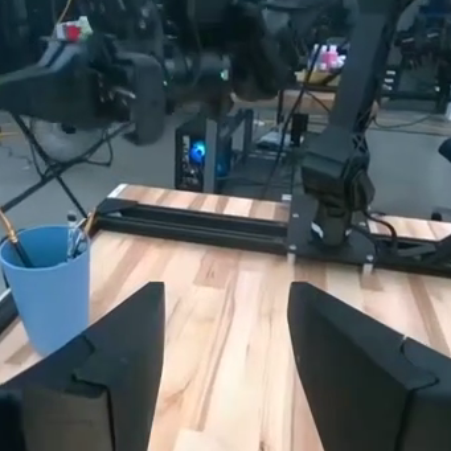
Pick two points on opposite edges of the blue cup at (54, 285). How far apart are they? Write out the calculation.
Physical span ≈ 7.3 cm
Edges: (15, 300), (89, 272)
Span in pixels = √((89 - 15)² + (300 - 272)²) = 79 px
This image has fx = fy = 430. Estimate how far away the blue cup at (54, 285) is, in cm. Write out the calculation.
Depth = focal length · physical span / span in pixels = 430 · 7.3 / 79 = 39.7 cm
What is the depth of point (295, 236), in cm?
63.6
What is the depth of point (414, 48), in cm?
200.2
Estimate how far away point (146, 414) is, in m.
0.081
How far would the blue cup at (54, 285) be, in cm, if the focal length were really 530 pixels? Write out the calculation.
Depth = focal length · physical span / span in pixels = 530 · 7.3 / 79 = 49.0 cm
